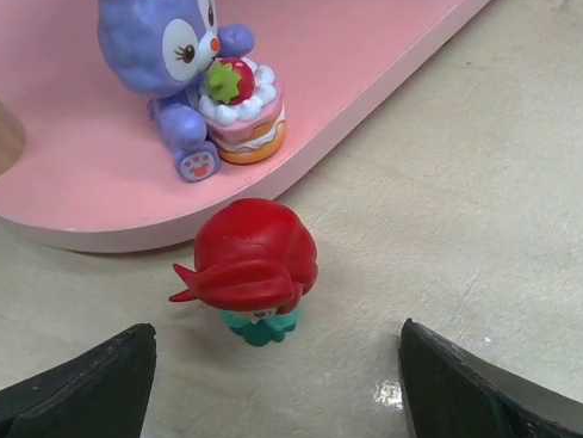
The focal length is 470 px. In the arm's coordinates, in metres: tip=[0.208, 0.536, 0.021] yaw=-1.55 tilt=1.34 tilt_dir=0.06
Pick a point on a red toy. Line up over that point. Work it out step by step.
Red toy: at (255, 266)
Spot straight below the gripper: (275, 335)
Offset right in the image ≈ 0.001 m
Offset up in the image ≈ 0.003 m
Image right, in the arm's axes = (cos(yaw), sin(yaw)) = (cos(-1.55), sin(-1.55)) = (0.021, -1.000)
Image up, in the arm's axes = (-sin(yaw), cos(yaw)) = (1.000, 0.021)
Move = offset right × image right + offset up × image up = 0.001 × (0.021, -1.000) + 0.003 × (1.000, 0.021) = (0.003, -0.001) m
Target = tip + move = (0.208, 0.536) + (0.003, -0.001) = (0.211, 0.535) m
Distance to move = √(0.003² + (-0.001)²) = 0.003 m
Already lined up (within 0.02 m)? 0.003 < 0.02, so yes
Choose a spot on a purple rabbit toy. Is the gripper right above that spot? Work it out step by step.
Purple rabbit toy: at (160, 36)
Spot straight below the gripper: (275, 335)
Offset right in the image ≈ -0.018 m
Offset up in the image ≈ 0.052 m
Image right, in the arm's axes = (cos(yaw), sin(yaw)) = (cos(-1.55), sin(-1.55)) = (0.021, -1.000)
Image up, in the arm's axes = (-sin(yaw), cos(yaw)) = (1.000, 0.021)
Move = offset right × image right + offset up × image up = -0.018 × (0.021, -1.000) + 0.052 × (1.000, 0.021) = (0.052, 0.019) m
Target = tip + move = (0.208, 0.536) + (0.052, 0.019) = (0.260, 0.555) m
Distance to move = √(0.052² + 0.019²) = 0.055 m
Lined up (within 0.02 m)? 0.055 ≥ 0.02, so no
